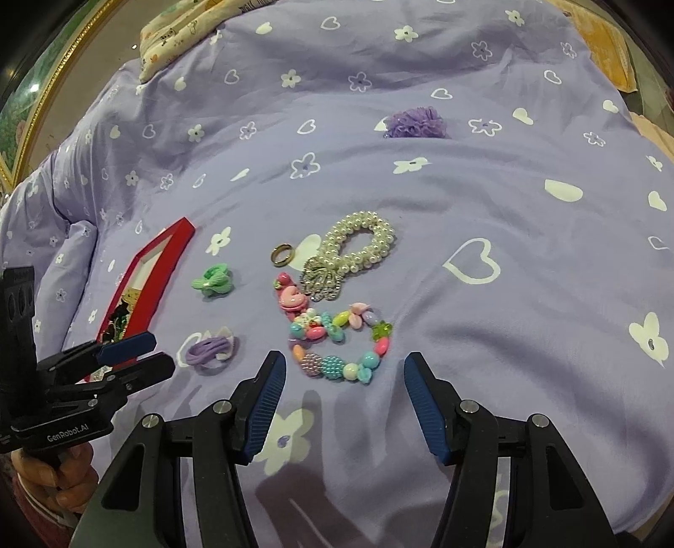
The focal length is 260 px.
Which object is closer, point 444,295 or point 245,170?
point 444,295

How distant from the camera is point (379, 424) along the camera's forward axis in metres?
0.113

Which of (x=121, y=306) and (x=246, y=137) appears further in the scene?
(x=246, y=137)

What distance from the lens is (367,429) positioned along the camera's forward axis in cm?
11.3

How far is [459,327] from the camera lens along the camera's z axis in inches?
4.88

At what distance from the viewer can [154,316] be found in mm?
270

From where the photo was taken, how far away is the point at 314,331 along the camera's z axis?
16.3 centimetres

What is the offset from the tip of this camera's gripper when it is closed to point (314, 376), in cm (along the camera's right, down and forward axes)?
(-1.8, 1.6, 1.9)

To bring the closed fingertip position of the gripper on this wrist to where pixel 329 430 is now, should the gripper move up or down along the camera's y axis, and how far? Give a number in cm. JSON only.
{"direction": "down", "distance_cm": 3.7}

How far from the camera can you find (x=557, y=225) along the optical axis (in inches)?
5.43

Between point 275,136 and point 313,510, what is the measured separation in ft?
1.676

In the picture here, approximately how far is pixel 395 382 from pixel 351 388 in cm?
2.5

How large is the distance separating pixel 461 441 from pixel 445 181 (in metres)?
0.204

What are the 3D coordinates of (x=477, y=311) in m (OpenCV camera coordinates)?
(0.072, 0.012, 0.124)

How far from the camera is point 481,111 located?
0.943 feet

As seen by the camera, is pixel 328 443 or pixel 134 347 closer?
pixel 328 443

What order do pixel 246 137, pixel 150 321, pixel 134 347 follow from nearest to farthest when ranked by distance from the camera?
pixel 134 347 < pixel 150 321 < pixel 246 137

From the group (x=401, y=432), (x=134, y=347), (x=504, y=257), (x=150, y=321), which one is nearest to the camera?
(x=401, y=432)

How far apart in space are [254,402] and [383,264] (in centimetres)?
13.0

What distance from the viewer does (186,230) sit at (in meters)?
0.346

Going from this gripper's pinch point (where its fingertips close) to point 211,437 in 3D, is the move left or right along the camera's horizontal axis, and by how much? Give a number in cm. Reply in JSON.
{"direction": "left", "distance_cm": 3.9}

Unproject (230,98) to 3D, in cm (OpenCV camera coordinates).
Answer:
(-24.4, -41.7, 41.2)

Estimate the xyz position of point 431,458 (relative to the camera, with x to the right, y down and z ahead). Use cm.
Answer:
(4.1, 7.8, 9.5)

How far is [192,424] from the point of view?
6.7cm

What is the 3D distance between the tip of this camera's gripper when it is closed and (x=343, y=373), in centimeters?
1.2

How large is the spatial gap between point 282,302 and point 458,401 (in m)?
0.139

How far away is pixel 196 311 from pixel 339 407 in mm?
189
